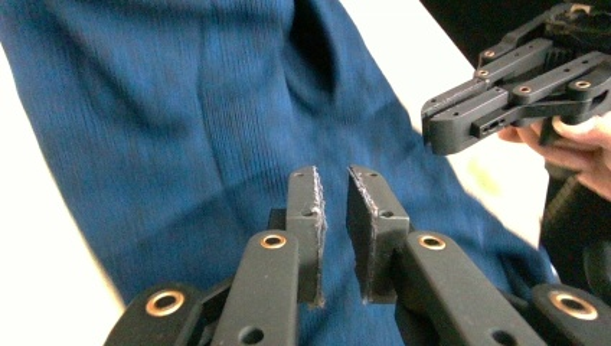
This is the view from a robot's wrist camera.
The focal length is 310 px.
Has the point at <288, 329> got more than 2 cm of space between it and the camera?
yes

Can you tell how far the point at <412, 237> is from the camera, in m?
roughly 0.071 m

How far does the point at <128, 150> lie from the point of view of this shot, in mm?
roughly 118 mm

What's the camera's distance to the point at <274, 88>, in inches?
roughly 6.0 in

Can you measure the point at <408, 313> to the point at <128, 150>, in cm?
roughly 11.0 cm

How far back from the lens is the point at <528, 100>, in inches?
roughly 6.0 in

